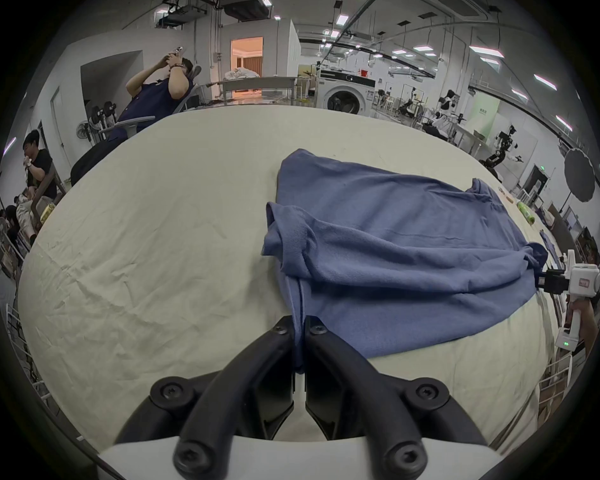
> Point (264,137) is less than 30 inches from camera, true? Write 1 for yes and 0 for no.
1
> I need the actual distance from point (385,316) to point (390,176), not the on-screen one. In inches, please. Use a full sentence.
Measured in 3D, the distance from point (385,316) to point (390,176) is 9.3 inches.
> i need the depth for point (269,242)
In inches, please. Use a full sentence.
Seen from the camera, point (269,242) lies at a depth of 6.2 inches.
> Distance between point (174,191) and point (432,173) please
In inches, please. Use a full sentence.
The straight-line distance between point (174,191) and point (432,173) is 22.2 inches.
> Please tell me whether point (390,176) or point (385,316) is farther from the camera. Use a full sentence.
Of the two, point (390,176) and point (385,316), the farther is point (390,176).
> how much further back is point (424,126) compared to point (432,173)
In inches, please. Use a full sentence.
The depth of point (424,126) exceeds that of point (432,173) by 116.9 inches.
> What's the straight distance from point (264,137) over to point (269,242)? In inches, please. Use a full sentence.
The Euclidean distance from point (264,137) to point (269,242) measures 13.8 inches.
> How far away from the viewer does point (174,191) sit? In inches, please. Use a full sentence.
The range from the camera to point (174,191) is 9.3 inches.
